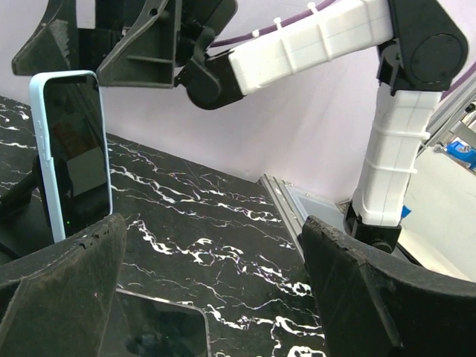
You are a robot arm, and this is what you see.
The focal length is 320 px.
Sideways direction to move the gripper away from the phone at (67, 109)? right
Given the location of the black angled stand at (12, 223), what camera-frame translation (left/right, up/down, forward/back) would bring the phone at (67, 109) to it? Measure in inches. left 3.5in, down 3.9in, forward 2.7in
